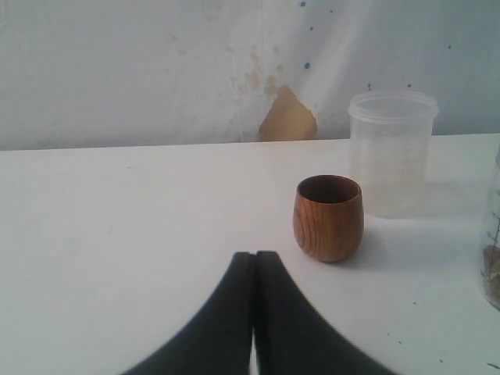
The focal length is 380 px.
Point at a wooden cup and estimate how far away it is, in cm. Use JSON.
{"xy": [328, 218], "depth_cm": 38.4}
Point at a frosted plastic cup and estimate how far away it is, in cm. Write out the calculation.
Position in the image: (391, 152)
Edge pixels: (392, 91), (392, 218)
Apparent span = 218 − 91 = 127 px
True span ≈ 16.9 cm
Depth = focal length × true span / apparent span = 380 × 16.9 / 127 = 50.6 cm
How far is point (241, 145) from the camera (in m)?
0.759
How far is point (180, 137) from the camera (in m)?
0.813
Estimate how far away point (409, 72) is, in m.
0.739
